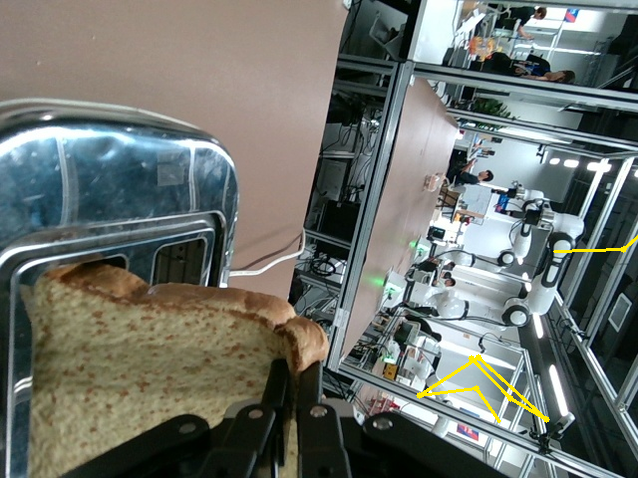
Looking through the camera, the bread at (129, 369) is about one hundred forty-seven millimetres away.
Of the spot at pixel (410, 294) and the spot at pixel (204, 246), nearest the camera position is the spot at pixel (204, 246).
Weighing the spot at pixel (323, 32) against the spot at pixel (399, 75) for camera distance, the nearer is the spot at pixel (323, 32).
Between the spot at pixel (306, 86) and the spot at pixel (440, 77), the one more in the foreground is the spot at pixel (306, 86).
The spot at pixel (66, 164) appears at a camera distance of one hundred twenty-five millimetres.
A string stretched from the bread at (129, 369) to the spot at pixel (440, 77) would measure one thousand four hundred fifty-six millimetres.
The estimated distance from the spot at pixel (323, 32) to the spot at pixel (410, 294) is one thousand eight hundred twenty-seven millimetres.
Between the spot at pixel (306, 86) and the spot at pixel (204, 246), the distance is four hundred ninety-five millimetres.
